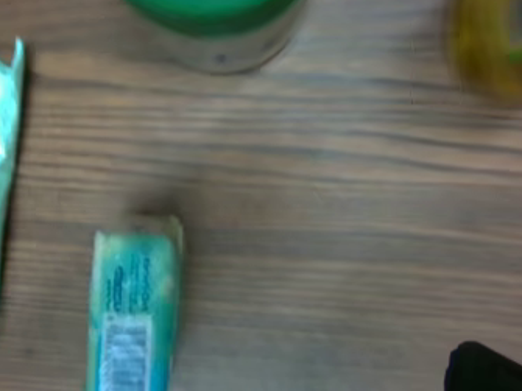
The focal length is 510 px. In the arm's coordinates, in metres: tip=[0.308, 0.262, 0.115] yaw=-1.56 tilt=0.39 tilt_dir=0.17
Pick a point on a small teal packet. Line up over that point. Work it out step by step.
Small teal packet: at (139, 250)
Where the gripper would land: (225, 254)
Gap right in the image ≈ -0.026 m
Gap up in the image ≈ 0.009 m
Image right, in the arm's axes = (cos(yaw), sin(yaw)) = (cos(-1.56), sin(-1.56)) = (0.011, -1.000)
Image up, in the arm's axes = (-sin(yaw), cos(yaw)) = (1.000, 0.011)
Move = gap right * image right + gap up * image up = -0.026 * (0.011, -1.000) + 0.009 * (1.000, 0.011) = (0.009, 0.026) m
Target = tip + move = (0.308, 0.262) + (0.009, 0.026) = (0.317, 0.288) m
Distance to move = sqrt(0.009^2 + 0.026^2) = 0.028 m
Lined up to begin with (within 0.02 m)? 0.028 >= 0.02, so no
